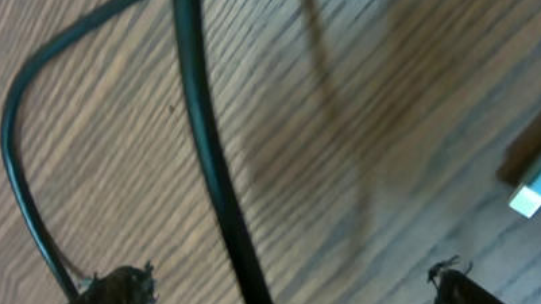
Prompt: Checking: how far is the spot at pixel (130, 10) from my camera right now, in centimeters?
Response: Maybe 14.6cm.

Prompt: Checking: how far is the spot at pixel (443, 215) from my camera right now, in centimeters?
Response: Maybe 13.1cm.

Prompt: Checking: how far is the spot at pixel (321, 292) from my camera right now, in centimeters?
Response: Maybe 15.7cm.

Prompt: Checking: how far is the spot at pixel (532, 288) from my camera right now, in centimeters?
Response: Maybe 12.9cm.

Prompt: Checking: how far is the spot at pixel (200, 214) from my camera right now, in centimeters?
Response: Maybe 16.5cm.

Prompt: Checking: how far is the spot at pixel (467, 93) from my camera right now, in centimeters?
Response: Maybe 11.6cm.

